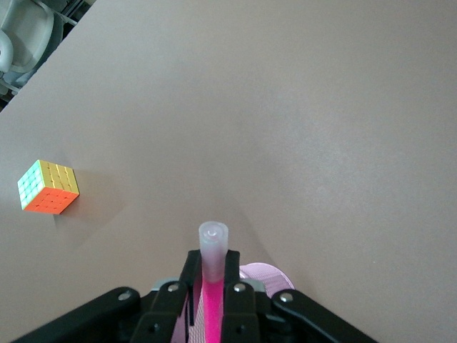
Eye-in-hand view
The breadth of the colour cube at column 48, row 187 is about 9.4cm.
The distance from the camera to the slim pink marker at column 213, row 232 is 14.5cm.
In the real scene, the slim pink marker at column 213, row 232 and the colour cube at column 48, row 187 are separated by 38.2cm, point to point.
